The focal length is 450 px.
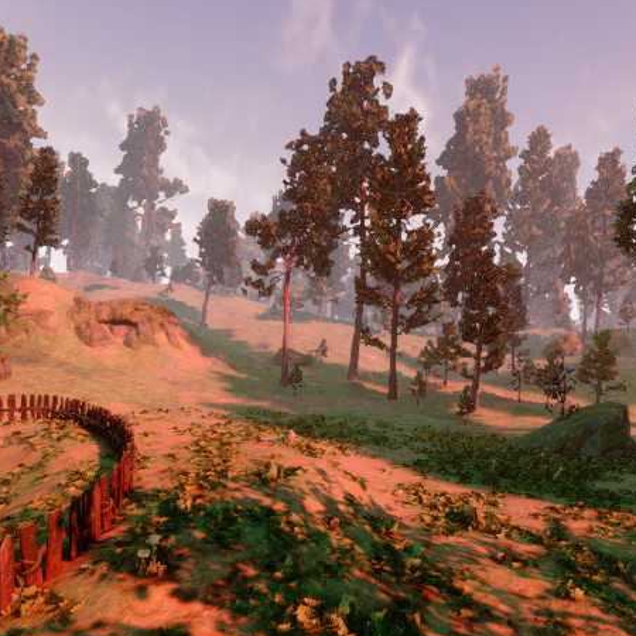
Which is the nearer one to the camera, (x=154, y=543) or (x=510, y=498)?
(x=154, y=543)

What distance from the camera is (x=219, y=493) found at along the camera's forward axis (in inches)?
467

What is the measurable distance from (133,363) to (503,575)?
158ft

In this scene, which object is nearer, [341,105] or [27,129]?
[341,105]

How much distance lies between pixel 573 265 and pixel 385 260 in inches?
1843

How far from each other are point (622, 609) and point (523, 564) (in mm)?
2263

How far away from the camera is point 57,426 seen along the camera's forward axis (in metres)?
19.1

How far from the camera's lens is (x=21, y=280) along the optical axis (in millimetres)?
56473

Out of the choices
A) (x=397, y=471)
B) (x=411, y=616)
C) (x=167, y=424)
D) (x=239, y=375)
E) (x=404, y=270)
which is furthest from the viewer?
(x=239, y=375)

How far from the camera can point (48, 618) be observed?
732 cm

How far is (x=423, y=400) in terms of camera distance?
4958 cm

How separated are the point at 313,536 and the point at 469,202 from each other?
5170 centimetres

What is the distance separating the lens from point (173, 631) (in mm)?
6803

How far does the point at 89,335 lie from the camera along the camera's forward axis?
173ft

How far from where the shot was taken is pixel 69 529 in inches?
356

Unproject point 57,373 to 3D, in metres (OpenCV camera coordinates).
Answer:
(-24.29, 5.48, 43.97)

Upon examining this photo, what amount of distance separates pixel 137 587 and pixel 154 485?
534cm

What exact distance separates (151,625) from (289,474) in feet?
22.1

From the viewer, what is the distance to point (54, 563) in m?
8.52

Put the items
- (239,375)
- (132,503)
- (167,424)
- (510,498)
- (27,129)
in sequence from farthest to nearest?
(27,129)
(239,375)
(167,424)
(510,498)
(132,503)

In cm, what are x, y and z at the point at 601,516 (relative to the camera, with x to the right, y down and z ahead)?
(931, 653, 1368)

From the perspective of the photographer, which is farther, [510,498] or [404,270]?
[404,270]

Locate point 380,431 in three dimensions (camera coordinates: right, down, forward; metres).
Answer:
(4.40, 7.94, 30.37)
